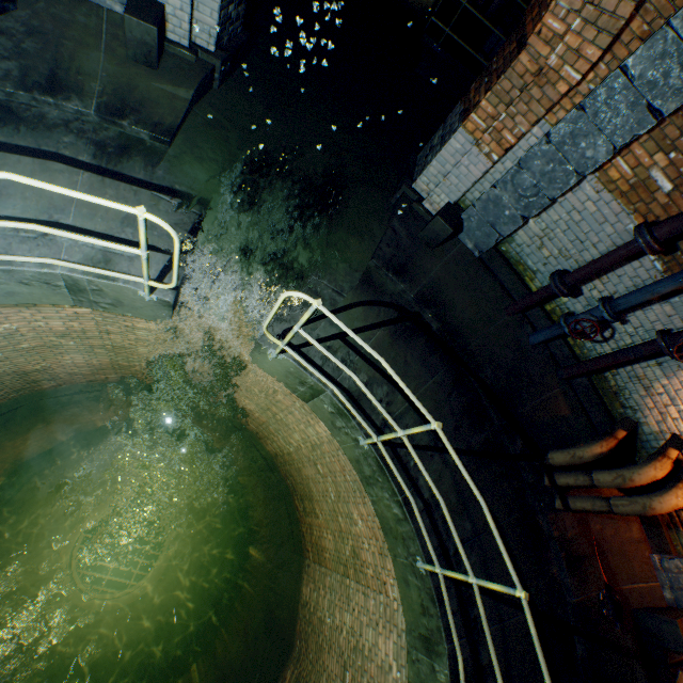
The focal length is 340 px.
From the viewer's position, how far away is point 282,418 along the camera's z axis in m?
6.37

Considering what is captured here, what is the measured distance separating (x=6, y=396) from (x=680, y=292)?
10600 mm

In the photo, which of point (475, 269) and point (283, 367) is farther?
point (475, 269)

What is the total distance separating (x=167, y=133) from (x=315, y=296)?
2.60 metres

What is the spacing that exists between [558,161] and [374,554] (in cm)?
587

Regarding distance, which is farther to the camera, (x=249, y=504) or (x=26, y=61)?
(x=249, y=504)

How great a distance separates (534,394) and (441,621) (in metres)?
3.25

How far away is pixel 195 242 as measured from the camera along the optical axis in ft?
13.1

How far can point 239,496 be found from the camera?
1243 centimetres

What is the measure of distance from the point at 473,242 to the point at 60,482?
13670 millimetres

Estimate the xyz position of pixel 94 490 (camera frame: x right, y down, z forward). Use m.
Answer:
(-8.19, 4.93, 11.32)

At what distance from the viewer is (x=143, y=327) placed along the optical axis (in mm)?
4965

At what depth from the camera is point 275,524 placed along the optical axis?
9484mm

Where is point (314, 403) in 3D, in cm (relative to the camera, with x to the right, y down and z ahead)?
(-34, 79, 432)

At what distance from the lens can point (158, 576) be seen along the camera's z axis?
11.1m

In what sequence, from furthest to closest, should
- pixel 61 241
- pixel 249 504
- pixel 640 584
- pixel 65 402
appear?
pixel 249 504
pixel 65 402
pixel 640 584
pixel 61 241

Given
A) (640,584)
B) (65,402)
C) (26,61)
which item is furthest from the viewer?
(65,402)

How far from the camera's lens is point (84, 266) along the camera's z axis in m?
3.02

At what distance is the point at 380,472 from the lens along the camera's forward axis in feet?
13.0

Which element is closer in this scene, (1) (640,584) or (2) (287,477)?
(1) (640,584)

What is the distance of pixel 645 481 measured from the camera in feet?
12.6

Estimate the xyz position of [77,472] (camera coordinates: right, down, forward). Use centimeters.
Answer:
(-859, 425, 1110)

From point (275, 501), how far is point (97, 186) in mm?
8243
